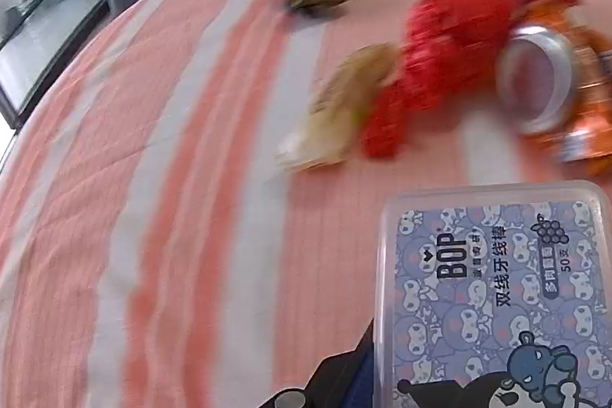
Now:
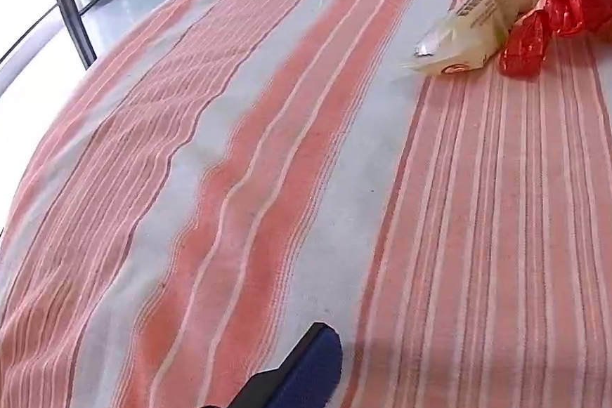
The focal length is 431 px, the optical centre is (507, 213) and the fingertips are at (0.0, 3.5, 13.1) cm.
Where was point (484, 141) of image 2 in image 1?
[353, 242]
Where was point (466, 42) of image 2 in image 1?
[324, 143]
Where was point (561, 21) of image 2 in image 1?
[417, 95]
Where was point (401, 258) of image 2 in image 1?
[297, 376]
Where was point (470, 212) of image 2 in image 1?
[347, 323]
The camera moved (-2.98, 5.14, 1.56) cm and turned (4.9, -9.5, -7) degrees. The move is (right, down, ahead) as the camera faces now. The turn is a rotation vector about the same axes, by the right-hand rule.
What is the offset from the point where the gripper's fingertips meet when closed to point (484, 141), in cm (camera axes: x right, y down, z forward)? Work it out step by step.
Same point in image 1: (353, 242)
Lens distortion: small
Without the rotation = (353, 242) rotated by (-4.9, 9.5, 7) degrees = (424, 263)
Shift in y = 263 − 141 = 122 px
Pixels from centre = 263 − 213 = 50 px
Depth = (focal length × move down − pixels from centre × move ahead) / shift = (431 × 5.14 − 50 × 1.56) / 122 = (2215.34 − 78) / 122 = 2137.34 / 122 = 17.5 cm
Right of the camera = (x − centre x) × depth / focal length = (484 − 507) × 17.5 / 431 = -0.9 cm
Down from the camera = (y − centre y) × depth / focal length = (141 − 213) × 17.5 / 431 = -2.9 cm
Offset = (right, down, depth) − fingertips = (-0.9, -2.9, 17.5) − (0.0, 3.5, 13.1) = (-0.9, -6.4, 4.4) cm
Would the fingertips close on that exact spot? no
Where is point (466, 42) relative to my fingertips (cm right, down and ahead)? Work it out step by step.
Same point in image 1: (324, 143)
Lens distortion: large, but it mostly cancels out here
Without the rotation = (324, 143) rotated by (-4.9, 9.5, 7) degrees = (412, 167)
Shift in y = 167 − 42 = 125 px
Pixels from centre = 167 − 213 = -46 px
Depth = (focal length × move down − pixels from centre × move ahead) / shift = (431 × 5.14 − (-46) × 1.56) / 125 = (2215.34 − (-71.76)) / 125 = 2287.1 / 125 = 18.3 cm
Right of the camera ≈ -1.8 cm
Down from the camera ≈ -7.7 cm
Offset = (right, down, depth) − fingertips = (-1.8, -7.7, 18.3) − (0.0, 3.5, 13.1) = (-1.8, -11.2, 5.2) cm
Would the fingertips close on that exact spot? no
